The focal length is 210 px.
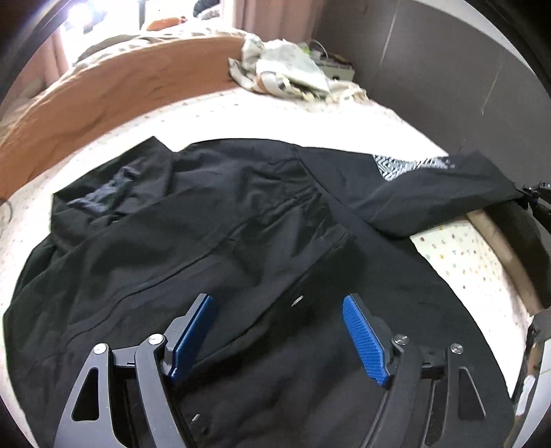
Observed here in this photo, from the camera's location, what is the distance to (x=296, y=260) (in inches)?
6.52

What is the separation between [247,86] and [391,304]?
51.2cm

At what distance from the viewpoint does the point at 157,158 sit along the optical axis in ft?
0.72

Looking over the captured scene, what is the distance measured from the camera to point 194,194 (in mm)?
198

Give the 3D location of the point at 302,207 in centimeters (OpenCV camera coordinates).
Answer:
(2.4, -3.0, 19.4)

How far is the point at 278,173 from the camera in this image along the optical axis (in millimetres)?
219

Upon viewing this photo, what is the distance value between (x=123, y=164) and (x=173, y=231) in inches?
6.14

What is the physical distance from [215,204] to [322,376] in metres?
0.17

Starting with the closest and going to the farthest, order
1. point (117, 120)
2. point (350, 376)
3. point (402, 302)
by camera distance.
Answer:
1. point (350, 376)
2. point (402, 302)
3. point (117, 120)

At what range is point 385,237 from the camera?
0.18 meters

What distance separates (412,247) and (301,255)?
121 mm

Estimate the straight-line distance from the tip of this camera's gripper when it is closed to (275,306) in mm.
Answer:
20

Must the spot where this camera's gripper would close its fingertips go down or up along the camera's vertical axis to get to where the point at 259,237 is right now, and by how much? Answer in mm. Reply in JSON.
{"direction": "up", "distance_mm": 36}

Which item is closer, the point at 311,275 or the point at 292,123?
the point at 311,275

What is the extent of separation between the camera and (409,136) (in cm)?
39.0

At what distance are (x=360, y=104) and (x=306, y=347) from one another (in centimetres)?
55.0

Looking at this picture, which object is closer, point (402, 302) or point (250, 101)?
point (402, 302)

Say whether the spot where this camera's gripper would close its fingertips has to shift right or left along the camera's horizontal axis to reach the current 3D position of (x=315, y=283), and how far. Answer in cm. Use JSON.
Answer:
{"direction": "right", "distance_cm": 3.0}

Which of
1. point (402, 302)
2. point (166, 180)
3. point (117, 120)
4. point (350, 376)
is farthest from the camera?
point (117, 120)

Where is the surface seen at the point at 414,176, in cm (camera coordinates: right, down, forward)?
(16.3, -7.4, 20.4)

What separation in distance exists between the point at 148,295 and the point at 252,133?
10.49 inches

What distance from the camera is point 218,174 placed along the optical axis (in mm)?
214

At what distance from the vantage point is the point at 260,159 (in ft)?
0.76

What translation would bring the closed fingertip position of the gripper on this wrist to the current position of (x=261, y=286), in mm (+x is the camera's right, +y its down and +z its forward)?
(-11, 0, 24)

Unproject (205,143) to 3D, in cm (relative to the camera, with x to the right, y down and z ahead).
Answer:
(-9.5, -12.7, 24.6)

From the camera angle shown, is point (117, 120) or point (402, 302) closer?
point (402, 302)

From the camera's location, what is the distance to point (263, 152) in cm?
23.9
